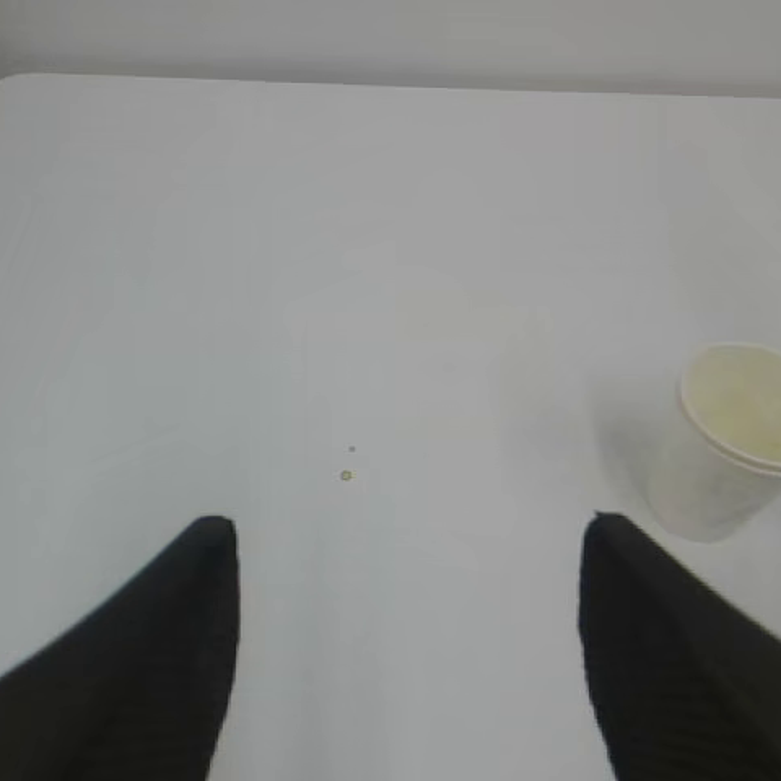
Query: Is the cup still farther away than 20 cm along the line the tool tip is pointing?
Result: yes
Query: Which way must you shift to be aligned with the cup: left or right?
Result: right
